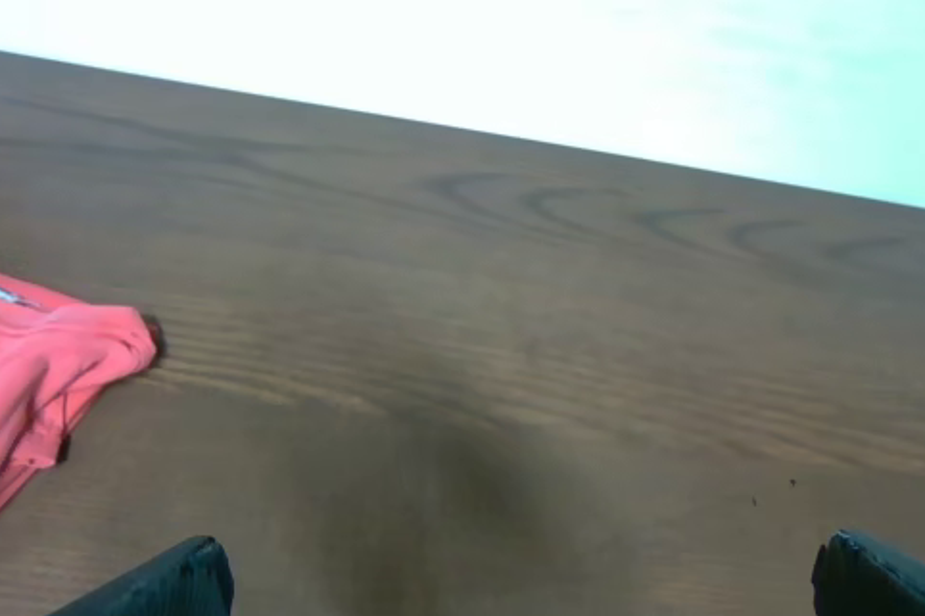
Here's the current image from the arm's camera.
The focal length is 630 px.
Ignoring sideways offset, the cloth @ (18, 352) is ahead of the fingertips along the gripper's pointing direction by 24.8 cm.
To center on the cloth, the arm must translate left.
